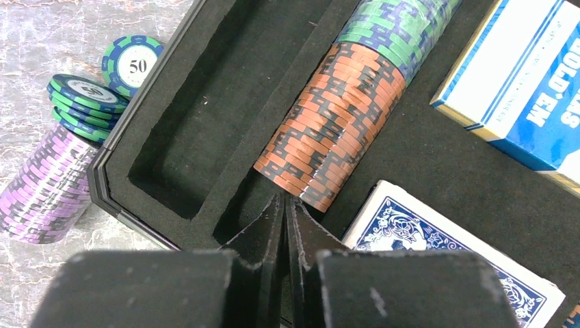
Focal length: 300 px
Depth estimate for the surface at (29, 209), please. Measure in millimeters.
160 millimeters
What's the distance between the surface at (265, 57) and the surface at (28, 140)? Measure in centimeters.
17.5 centimeters
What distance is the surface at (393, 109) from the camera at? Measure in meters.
0.133 meters
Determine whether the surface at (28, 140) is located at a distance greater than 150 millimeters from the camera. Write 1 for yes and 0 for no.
1
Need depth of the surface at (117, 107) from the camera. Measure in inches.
6.9 inches
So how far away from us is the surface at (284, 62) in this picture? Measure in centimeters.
15.9 centimeters
